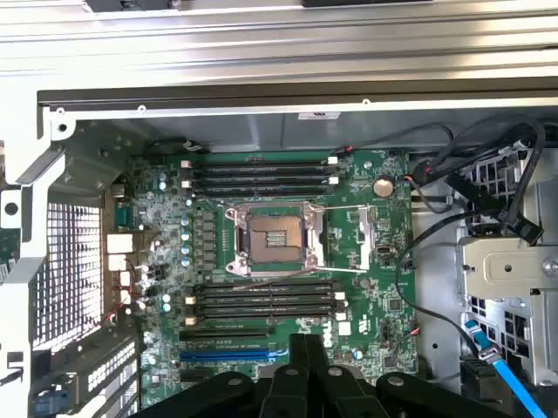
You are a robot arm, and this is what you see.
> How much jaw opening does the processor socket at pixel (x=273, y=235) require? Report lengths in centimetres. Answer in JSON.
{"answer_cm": 8.6}
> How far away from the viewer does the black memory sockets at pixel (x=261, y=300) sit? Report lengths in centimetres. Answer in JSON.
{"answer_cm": 35.2}
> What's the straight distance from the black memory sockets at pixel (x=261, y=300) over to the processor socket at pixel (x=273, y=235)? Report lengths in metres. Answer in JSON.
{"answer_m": 0.067}
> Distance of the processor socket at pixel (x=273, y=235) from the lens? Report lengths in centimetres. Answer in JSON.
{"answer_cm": 35.5}
